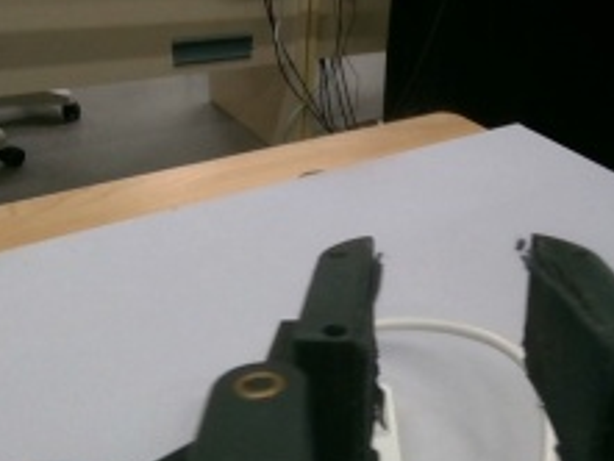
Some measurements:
Estimate the distance between the camera and the spot at (529, 106).
[a] 1.9 m
[b] 1.2 m
[c] 0.5 m
[d] 0.8 m
Answer: b
Estimate the distance between the camera and the spot at (387, 56).
[a] 1.5 m
[b] 0.2 m
[c] 0.8 m
[d] 0.4 m
Answer: a
Estimate the distance between the camera and the spot at (68, 451).
[a] 0.3 m
[b] 0.5 m
[c] 0.2 m
Answer: a
Estimate the distance between the camera and the spot at (362, 101).
[a] 1.8 m
[b] 1.2 m
Answer: a
Estimate the distance between the camera and the spot at (565, 218).
[a] 0.5 m
[b] 0.9 m
[c] 3.2 m
[d] 1.7 m
Answer: a
Estimate the distance between the camera and the spot at (162, 306).
[a] 1.3 m
[b] 2.5 m
[c] 0.7 m
[d] 0.4 m
Answer: d
I'd like the distance from the camera to the spot at (79, 134).
[a] 2.9 m
[b] 1.9 m
Answer: b
Give the 3D distance separating the spot at (68, 451) and the spot at (162, 306).
[a] 0.2 m
[b] 0.6 m
[c] 0.1 m
[d] 0.3 m
Answer: c
